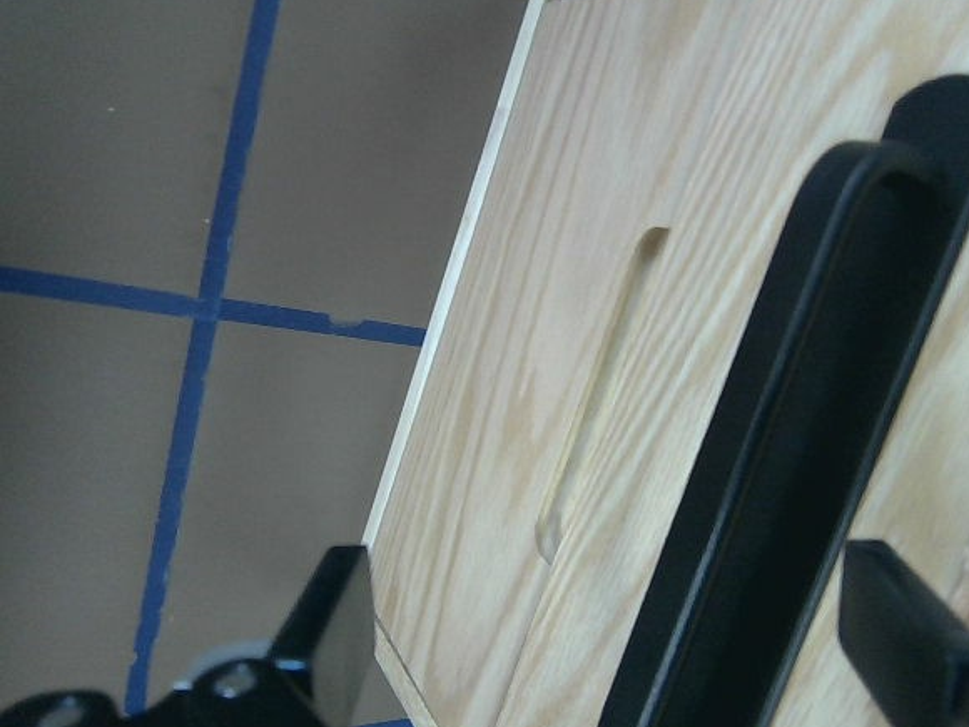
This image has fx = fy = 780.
I need the offset from my fingertips to the handle at (881,211) along my own left/right, up/down and forward/back axes. Use inches. Count right and up and forward as positive.
[2.4, 2.8, 1.1]
